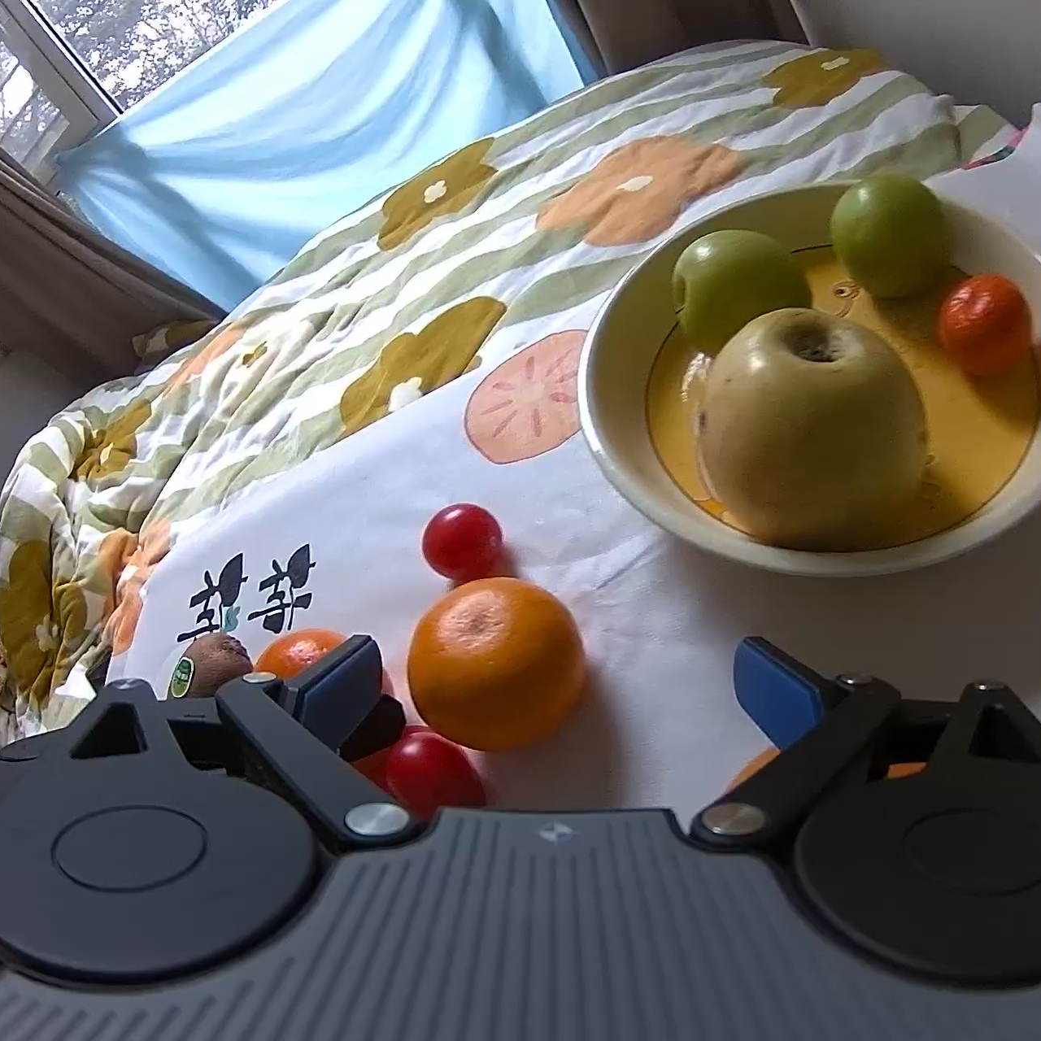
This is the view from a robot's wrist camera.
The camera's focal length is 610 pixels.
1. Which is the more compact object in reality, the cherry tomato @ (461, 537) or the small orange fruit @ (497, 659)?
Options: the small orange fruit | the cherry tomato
the cherry tomato
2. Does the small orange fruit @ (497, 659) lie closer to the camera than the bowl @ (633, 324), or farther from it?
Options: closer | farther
closer
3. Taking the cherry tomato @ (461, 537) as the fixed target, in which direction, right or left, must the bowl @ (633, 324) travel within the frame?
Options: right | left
left
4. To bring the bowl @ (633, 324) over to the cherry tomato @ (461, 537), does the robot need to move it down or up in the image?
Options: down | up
down
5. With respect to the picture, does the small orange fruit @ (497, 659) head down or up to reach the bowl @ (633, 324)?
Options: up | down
up
